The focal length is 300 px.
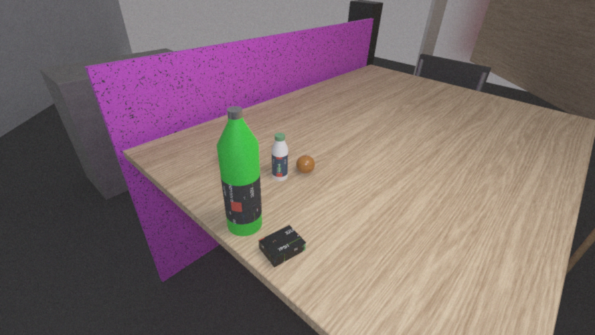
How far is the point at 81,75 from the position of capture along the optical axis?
1.647m

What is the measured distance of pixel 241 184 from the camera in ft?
2.121

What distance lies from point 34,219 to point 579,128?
2.862 meters

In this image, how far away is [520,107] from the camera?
4.877 ft

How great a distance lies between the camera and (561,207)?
86.5 centimetres

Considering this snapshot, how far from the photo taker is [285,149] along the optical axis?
2.866ft

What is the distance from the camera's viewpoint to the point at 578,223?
1921mm

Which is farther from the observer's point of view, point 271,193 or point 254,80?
point 254,80

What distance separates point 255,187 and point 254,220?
0.093 meters

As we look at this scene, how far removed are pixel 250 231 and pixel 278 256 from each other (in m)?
0.113

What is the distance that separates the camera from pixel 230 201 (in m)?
0.677

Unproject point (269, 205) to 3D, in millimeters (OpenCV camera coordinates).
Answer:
(-77, 105, 830)

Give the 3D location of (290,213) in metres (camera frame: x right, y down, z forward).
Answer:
(-0.019, 0.122, 0.808)

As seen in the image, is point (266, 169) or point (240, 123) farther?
point (266, 169)

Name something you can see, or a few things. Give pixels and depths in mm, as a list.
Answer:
- box [281,245]: 678 mm
- bottle [240,175]: 632 mm

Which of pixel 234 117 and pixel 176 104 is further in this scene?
pixel 176 104

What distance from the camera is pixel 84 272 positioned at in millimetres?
1509

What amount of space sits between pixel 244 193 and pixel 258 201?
0.181 feet
